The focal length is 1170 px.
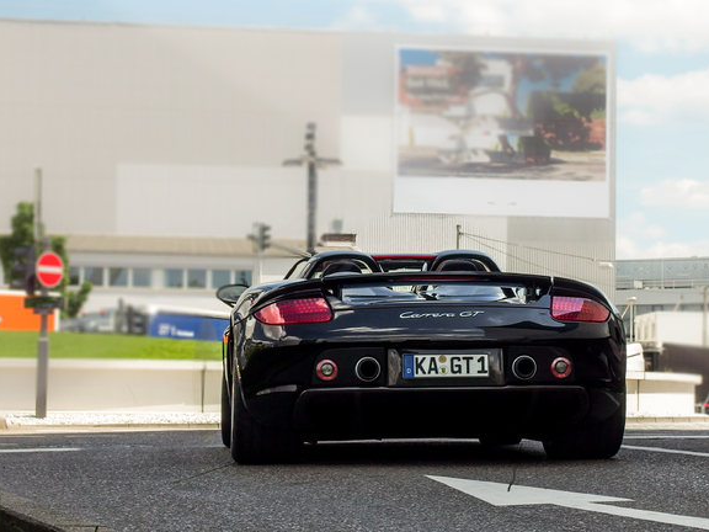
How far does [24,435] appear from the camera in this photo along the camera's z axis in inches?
396

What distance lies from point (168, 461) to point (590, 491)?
7.45 feet

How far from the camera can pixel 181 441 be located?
297 inches

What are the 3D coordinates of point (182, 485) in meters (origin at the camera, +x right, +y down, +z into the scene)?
(-0.65, 0.83, 4.42)

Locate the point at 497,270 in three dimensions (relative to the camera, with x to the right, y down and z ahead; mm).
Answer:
(667, 20, 5435)

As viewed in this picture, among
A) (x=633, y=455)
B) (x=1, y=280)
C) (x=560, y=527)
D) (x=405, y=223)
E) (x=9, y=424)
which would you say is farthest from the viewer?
(x=1, y=280)

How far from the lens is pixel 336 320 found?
4.68m

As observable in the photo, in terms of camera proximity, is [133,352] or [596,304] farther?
[133,352]

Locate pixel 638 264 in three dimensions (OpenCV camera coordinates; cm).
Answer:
(229, -1, 941)

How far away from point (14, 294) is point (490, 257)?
4075cm

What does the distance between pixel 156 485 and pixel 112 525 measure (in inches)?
38.6

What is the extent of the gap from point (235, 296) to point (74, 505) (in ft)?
7.53

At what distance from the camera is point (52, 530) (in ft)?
10.0

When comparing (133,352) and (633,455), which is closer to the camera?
(633,455)

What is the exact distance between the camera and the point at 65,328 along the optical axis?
55.4 m

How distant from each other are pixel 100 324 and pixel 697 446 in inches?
2026

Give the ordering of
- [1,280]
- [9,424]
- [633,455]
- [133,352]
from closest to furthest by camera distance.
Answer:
1. [633,455]
2. [9,424]
3. [133,352]
4. [1,280]

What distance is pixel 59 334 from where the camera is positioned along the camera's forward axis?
4403 cm

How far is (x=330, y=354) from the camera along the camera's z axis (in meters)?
4.67

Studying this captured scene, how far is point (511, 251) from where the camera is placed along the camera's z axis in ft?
33.6

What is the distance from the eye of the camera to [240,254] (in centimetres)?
7527

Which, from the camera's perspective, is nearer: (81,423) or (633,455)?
(633,455)

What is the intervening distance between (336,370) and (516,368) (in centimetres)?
72
